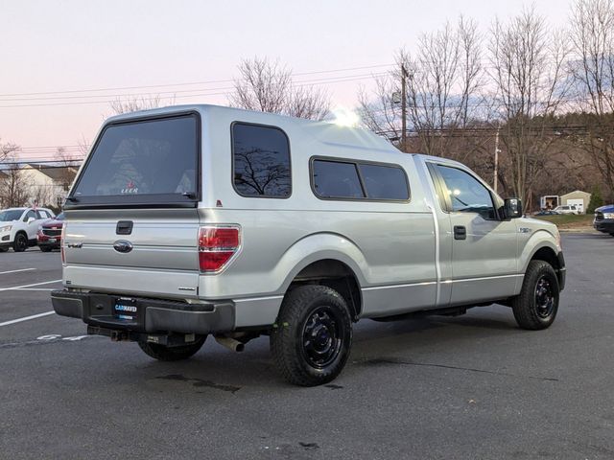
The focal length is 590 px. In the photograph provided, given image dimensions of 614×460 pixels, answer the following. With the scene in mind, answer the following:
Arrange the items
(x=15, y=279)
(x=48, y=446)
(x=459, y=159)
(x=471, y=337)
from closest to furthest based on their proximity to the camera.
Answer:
(x=48, y=446), (x=471, y=337), (x=15, y=279), (x=459, y=159)

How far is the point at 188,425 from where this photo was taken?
4.00 m

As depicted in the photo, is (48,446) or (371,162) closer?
(48,446)

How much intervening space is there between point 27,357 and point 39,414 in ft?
6.40

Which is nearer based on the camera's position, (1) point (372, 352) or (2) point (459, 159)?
(1) point (372, 352)

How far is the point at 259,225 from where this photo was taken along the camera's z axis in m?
4.40

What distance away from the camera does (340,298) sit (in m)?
5.01

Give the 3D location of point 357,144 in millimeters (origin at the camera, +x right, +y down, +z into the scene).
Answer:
(476, -811, 5590)

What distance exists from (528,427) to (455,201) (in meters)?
2.87

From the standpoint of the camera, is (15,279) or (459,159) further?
(459,159)

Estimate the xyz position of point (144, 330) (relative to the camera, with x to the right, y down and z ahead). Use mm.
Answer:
(-1213, 748, 4414)

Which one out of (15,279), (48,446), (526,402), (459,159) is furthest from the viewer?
(459,159)

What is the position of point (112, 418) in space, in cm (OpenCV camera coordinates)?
(-136, 132, 414)

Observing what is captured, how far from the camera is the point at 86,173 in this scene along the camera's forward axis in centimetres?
519

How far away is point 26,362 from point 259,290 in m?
2.87

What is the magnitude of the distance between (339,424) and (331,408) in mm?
319

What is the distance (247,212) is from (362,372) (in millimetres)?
1944

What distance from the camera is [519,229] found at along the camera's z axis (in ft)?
22.7

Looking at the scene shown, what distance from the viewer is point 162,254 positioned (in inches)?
171

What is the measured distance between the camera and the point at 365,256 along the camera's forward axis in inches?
206

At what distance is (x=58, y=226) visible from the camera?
71.8ft

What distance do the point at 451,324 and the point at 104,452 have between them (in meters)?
5.18

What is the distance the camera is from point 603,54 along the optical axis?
2917 centimetres
